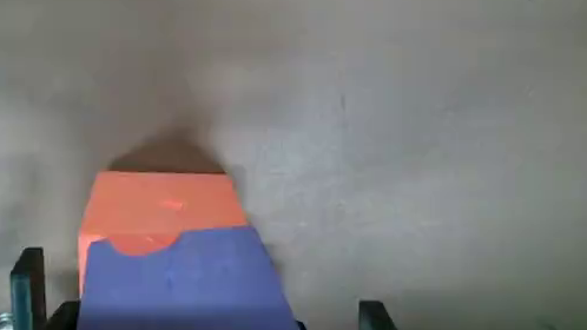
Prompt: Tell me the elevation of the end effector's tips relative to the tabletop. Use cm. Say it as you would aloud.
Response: eight centimetres

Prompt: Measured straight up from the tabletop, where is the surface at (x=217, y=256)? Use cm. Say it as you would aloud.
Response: eight centimetres

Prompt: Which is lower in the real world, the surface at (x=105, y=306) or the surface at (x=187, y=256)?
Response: the surface at (x=187, y=256)

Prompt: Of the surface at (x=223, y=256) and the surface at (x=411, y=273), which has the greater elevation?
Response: the surface at (x=223, y=256)

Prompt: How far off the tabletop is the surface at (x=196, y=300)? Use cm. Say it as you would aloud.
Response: ten centimetres

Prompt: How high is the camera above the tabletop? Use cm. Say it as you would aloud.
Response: twenty-one centimetres

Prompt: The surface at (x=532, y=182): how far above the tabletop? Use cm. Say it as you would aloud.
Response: zero centimetres

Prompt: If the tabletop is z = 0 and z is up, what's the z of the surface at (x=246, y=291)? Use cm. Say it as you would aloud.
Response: ten centimetres

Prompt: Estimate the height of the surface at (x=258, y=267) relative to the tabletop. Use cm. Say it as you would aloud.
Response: nine centimetres

